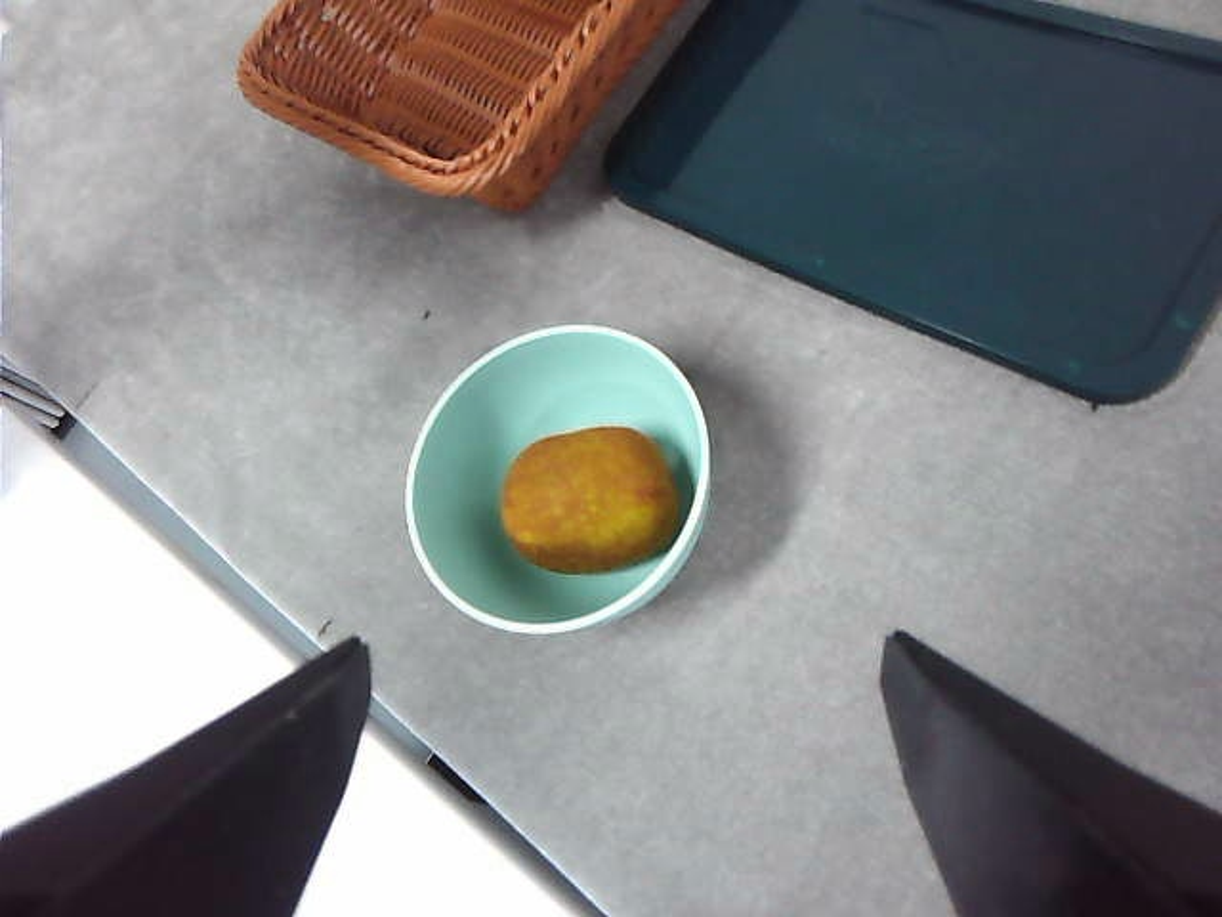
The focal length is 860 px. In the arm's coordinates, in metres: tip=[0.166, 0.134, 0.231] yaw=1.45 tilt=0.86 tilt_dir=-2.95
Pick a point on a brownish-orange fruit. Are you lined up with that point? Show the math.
Brownish-orange fruit: pixel (587, 497)
Where the gripper would land if it went straight down: (824, 783)
Offset right in the picture ≈ -0.072 m
Offset up in the picture ≈ 0.097 m
Picture right, in the arm's axes = (cos(yaw), sin(yaw)) = (cos(1.45), sin(1.45)) = (0.121, 0.993)
Picture up, in the arm's axes = (-sin(yaw), cos(yaw)) = (-0.993, 0.121)
Move = offset right · picture right + offset up · picture up = -0.072 · (0.121, 0.993) + 0.097 · (-0.993, 0.121) = (-0.105, -0.060) m
New position = tip + move = (0.166, 0.134) + (-0.105, -0.060) = (0.061, 0.074) m
Distance to move = √((-0.105)² + (-0.060)²) = 0.121 m
Lined up (within 0.02 m)? 0.121 ≥ 0.02, so no
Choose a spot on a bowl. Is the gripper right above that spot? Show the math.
Bowl: pixel (554, 381)
Where the gripper would land if it went straight down: (824, 783)
Offset right in the picture ≈ -0.094 m
Offset up in the picture ≈ 0.159 m
Picture right, in the arm's axes = (cos(yaw), sin(yaw)) = (cos(1.45), sin(1.45)) = (0.121, 0.993)
Picture up, in the arm's axes = (-sin(yaw), cos(yaw)) = (-0.993, 0.121)
Move = offset right · picture right + offset up · picture up = -0.094 · (0.121, 0.993) + 0.159 · (-0.993, 0.121) = (-0.169, -0.074) m
New position = tip + move = (0.166, 0.134) + (-0.169, -0.074) = (-0.003, 0.060) m
Distance to move = √((-0.169)² + (-0.074)²) = 0.184 m
Lined up (within 0.02 m)? 0.184 ≥ 0.02, so no
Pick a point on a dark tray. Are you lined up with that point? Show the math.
Dark tray: pixel (990, 172)
Where the gripper would land if it went straight down: (824, 783)
Offset right in the picture ≈ 0.092 m
Offset up in the picture ≈ 0.240 m
Picture right, in the arm's axes = (cos(yaw), sin(yaw)) = (cos(1.45), sin(1.45)) = (0.121, 0.993)
Picture up, in the arm's axes = (-sin(yaw), cos(yaw)) = (-0.993, 0.121)
Move = offset right · picture right + offset up · picture up = 0.092 · (0.121, 0.993) + 0.240 · (-0.993, 0.121) = (-0.227, 0.120) m
New position = tip + move = (0.166, 0.134) + (-0.227, 0.120) = (-0.061, 0.254) m
Distance to move = √((-0.227)² + 0.120²) = 0.257 m
Lined up (within 0.02 m)? 0.257 ≥ 0.02, so no
